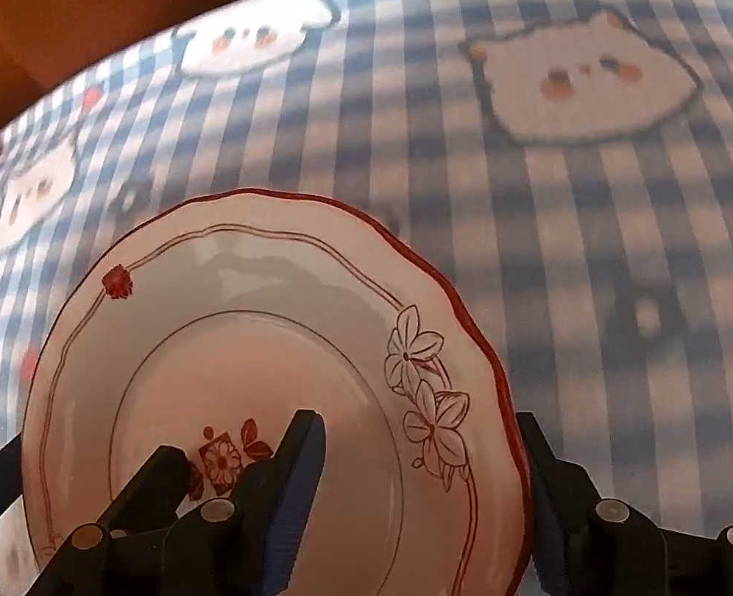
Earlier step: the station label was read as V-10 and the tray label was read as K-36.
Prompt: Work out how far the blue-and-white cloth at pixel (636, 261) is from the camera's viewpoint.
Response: The distance between the camera and the blue-and-white cloth at pixel (636, 261) comes out to 130 mm.

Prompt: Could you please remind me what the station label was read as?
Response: V-10

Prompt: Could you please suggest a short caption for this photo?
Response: Floral plate on a checked tablecloth

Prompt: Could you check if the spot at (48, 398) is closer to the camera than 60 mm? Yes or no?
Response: No

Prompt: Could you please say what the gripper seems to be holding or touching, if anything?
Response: It appears to be gripping the plate's rim

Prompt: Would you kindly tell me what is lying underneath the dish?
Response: A blue-and-white checked cloth

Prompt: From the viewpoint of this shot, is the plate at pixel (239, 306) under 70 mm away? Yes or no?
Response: No

